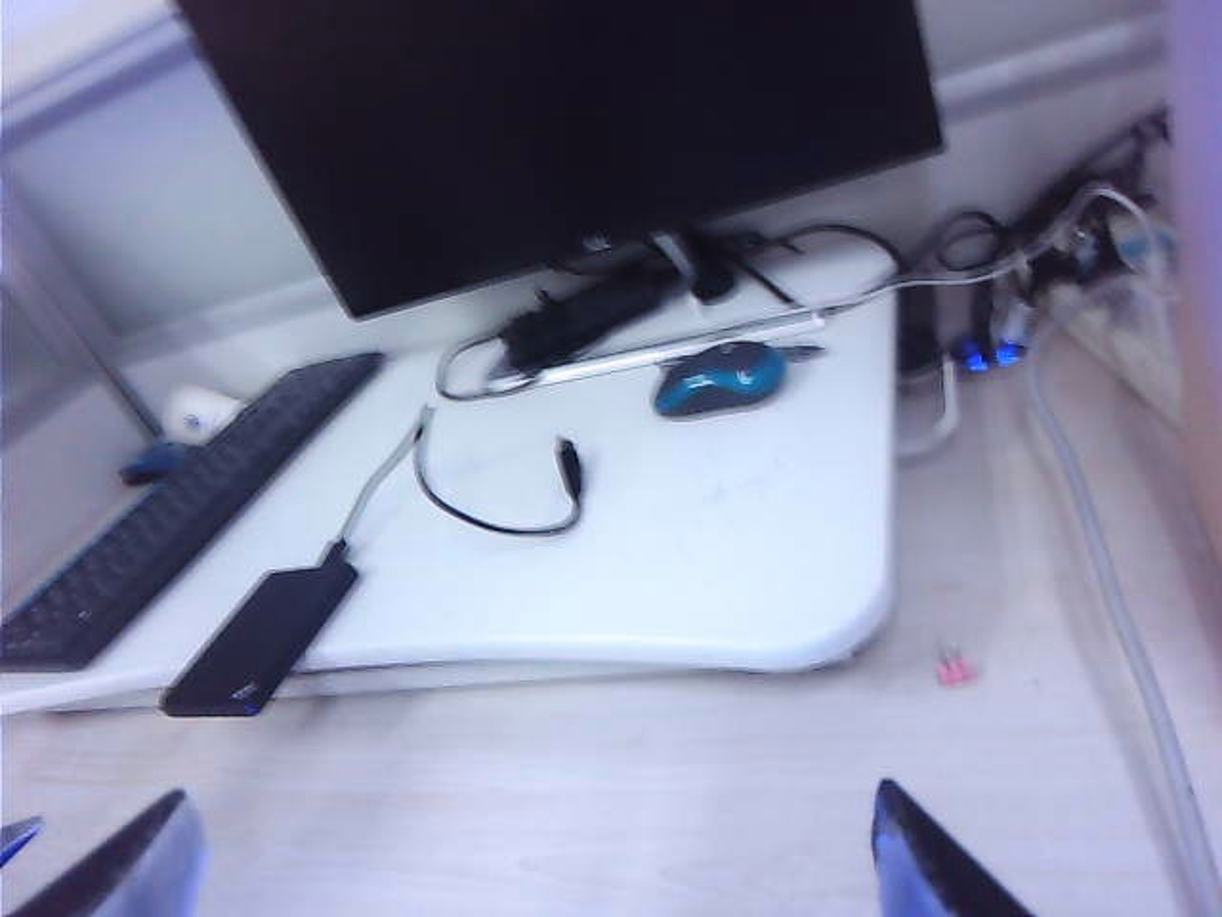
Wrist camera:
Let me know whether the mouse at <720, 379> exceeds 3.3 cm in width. yes
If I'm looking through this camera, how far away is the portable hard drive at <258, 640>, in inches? I'd estimate 21.6 in.
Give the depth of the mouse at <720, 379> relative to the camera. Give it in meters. Looks like 0.576 m.
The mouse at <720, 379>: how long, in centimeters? I make the mouse at <720, 379> about 9.0 cm.
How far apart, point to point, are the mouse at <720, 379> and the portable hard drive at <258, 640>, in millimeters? roughly 340 mm
